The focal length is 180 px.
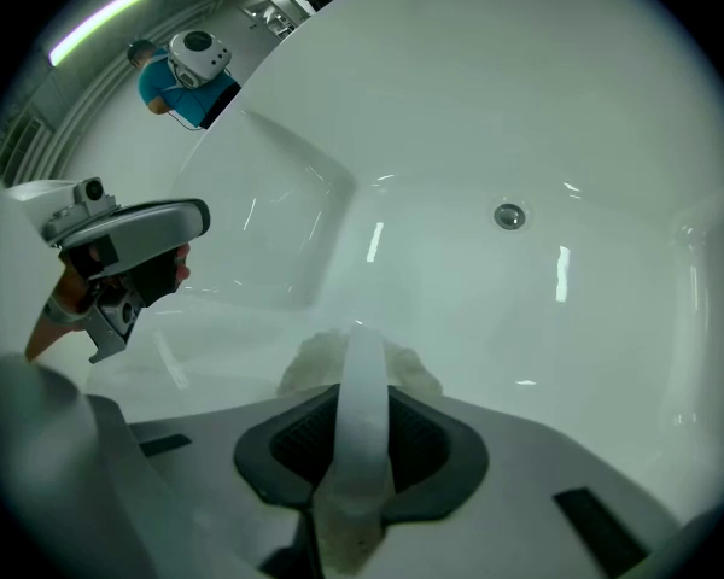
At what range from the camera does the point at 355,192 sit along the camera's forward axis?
53.9cm

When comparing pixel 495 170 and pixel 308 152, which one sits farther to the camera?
pixel 308 152

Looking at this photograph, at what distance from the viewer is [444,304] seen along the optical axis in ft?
1.083

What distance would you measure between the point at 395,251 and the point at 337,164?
36.0cm

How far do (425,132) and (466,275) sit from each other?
33.6cm

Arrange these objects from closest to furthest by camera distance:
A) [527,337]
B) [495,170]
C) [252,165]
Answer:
[527,337], [495,170], [252,165]

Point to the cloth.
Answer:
[397,368]

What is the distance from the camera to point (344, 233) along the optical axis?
51.3cm

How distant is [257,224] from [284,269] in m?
0.153

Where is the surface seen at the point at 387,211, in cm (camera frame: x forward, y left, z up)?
(46.0, -6.8, 20.6)

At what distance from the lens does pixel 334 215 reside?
54.0cm

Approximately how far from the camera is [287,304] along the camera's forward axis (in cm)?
50.6

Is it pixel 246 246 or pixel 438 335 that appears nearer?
pixel 438 335

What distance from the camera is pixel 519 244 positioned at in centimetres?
28.3

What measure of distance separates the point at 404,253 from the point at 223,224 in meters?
0.498

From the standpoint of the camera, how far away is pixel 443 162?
0.373 metres

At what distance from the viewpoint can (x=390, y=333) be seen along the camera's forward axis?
1.215 ft

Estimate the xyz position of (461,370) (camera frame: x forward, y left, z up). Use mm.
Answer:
(283, -177, -145)
